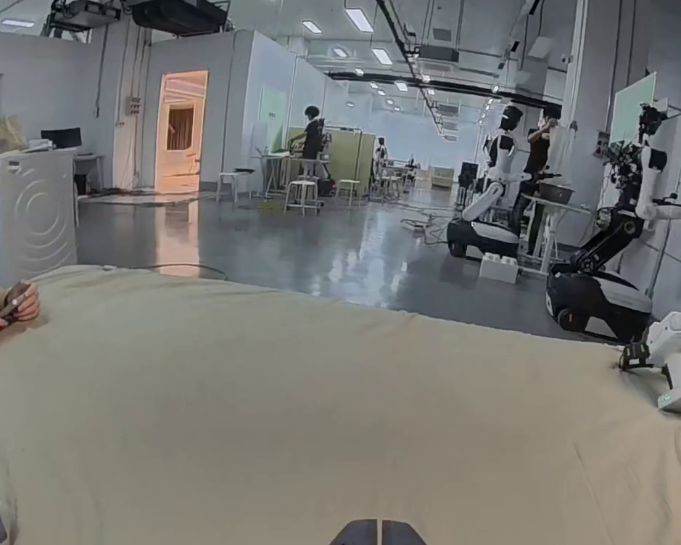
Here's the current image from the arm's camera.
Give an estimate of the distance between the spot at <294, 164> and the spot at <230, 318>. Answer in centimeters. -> Roughly 599.4cm.
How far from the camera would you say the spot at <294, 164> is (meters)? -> I'd say 6.498m.
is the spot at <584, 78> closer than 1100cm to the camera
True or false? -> true
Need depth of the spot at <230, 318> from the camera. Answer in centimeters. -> Looks like 81.1cm.
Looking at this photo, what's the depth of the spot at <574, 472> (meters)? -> I'd say 0.420m.
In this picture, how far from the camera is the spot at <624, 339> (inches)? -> That's 83.5in.
